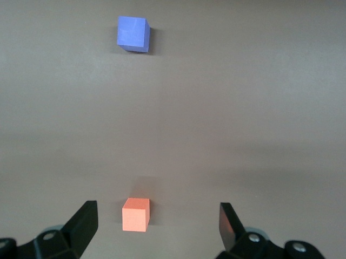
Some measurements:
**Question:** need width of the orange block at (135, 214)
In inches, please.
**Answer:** 2.9

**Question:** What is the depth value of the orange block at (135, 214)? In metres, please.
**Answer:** 0.531

